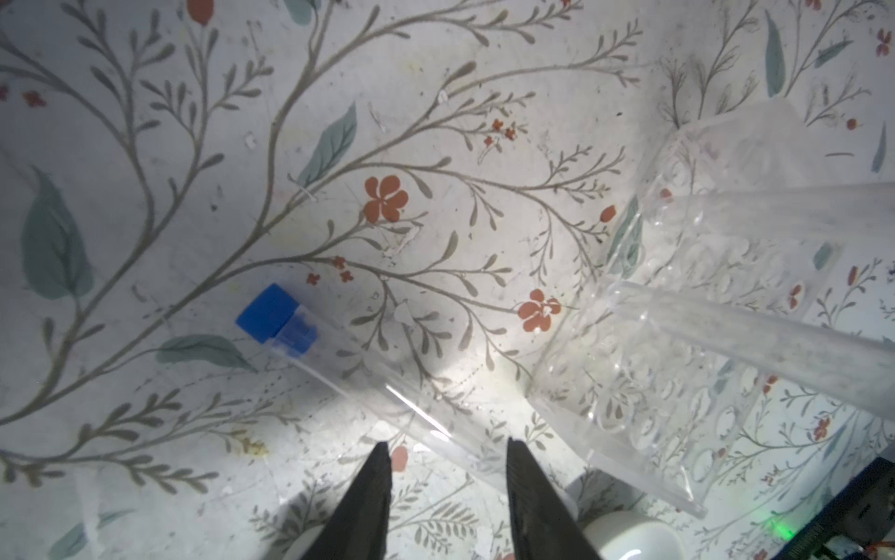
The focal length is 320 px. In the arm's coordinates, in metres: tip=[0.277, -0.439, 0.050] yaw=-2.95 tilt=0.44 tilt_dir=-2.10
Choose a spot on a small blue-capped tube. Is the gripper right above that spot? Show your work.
Small blue-capped tube: pixel (363, 383)
Where the gripper would land: (420, 406)
Error right in the image ≈ -0.021 m
Error up in the image ≈ 0.012 m
Image right, in the arm's axes = (cos(yaw), sin(yaw)) = (cos(-2.95), sin(-2.95)) = (-0.982, -0.190)
Image up, in the arm's axes = (-sin(yaw), cos(yaw)) = (0.190, -0.982)
Move = error right × image right + error up × image up = -0.021 × (-0.982, -0.190) + 0.012 × (0.190, -0.982) = (0.023, -0.008) m
New position = tip + move = (0.277, -0.439) + (0.023, -0.008) = (0.300, -0.447) m
Length of the move = √(0.023² + (-0.008)²) = 0.024 m
Lined up (within 0.02 m)? 0.024 ≥ 0.02, so no
